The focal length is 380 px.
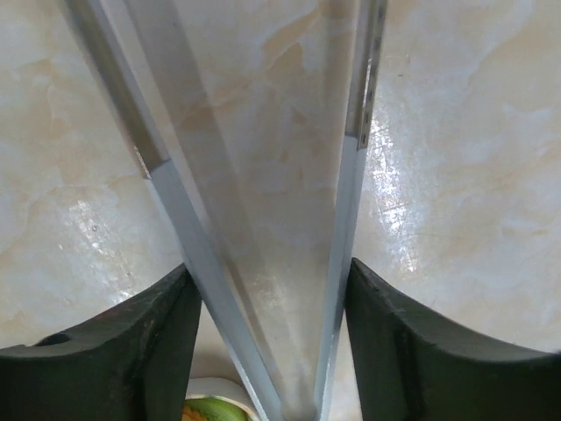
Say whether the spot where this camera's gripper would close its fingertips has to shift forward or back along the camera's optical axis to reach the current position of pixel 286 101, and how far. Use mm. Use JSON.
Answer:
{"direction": "back", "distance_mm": 19}

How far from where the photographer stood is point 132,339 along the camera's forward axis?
7.5cm

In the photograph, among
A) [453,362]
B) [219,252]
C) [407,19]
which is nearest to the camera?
[453,362]

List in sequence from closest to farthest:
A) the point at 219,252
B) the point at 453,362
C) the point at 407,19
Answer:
the point at 453,362, the point at 407,19, the point at 219,252

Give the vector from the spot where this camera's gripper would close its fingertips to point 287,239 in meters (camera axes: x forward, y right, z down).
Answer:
(-0.001, 0.005, -0.010)

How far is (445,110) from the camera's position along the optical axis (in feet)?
0.43

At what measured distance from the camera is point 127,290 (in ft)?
0.51

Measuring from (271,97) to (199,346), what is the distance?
109 millimetres

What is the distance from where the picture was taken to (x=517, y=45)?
0.12 metres

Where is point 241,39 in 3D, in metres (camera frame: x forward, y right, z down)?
(0.123, -0.013, -0.055)

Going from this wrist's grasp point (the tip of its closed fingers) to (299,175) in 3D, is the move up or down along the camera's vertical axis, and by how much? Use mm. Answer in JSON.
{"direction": "up", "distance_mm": 34}

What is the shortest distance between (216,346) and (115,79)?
11.4 centimetres

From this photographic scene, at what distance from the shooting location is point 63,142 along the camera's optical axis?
134 mm

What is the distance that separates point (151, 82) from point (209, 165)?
3.3cm

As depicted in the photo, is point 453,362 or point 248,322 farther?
point 248,322

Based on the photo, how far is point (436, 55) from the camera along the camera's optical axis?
0.12 m

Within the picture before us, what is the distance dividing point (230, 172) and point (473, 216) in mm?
95

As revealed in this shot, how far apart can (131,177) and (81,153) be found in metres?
0.02

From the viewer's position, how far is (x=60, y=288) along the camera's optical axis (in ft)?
0.51

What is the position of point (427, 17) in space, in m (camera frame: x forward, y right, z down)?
(0.121, 0.047, -0.062)

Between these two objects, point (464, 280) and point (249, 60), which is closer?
point (249, 60)

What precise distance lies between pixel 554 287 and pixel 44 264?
0.21m

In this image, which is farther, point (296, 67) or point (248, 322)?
point (248, 322)

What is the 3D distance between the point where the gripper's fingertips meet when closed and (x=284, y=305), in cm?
2.1

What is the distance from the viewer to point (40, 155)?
0.14 m

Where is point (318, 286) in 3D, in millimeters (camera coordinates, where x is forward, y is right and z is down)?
(156, 16, 31)

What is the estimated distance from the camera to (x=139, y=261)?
5.94 inches
